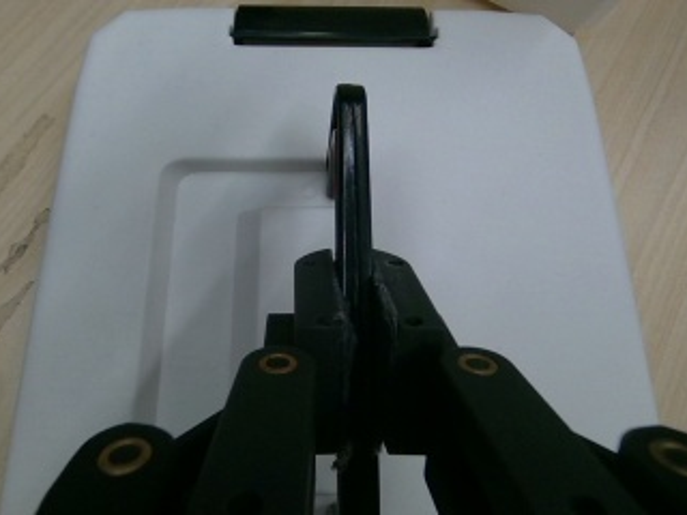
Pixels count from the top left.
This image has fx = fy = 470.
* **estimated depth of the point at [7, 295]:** 161 mm.
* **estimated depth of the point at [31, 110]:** 176 mm.
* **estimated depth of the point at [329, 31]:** 161 mm.
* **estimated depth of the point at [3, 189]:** 168 mm.
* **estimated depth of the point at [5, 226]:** 166 mm.
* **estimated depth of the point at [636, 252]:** 199 mm.
